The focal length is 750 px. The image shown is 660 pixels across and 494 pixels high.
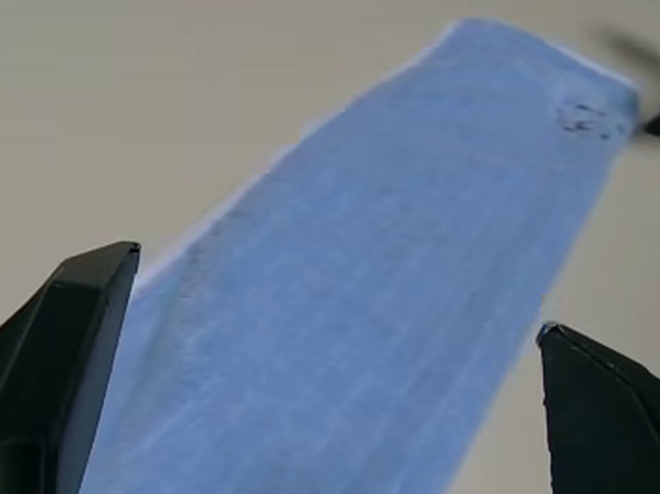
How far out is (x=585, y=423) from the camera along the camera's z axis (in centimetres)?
11.0

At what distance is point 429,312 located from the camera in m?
0.302

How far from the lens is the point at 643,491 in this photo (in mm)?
93

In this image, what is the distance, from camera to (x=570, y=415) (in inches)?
4.52

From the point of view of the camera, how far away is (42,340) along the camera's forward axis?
88 mm
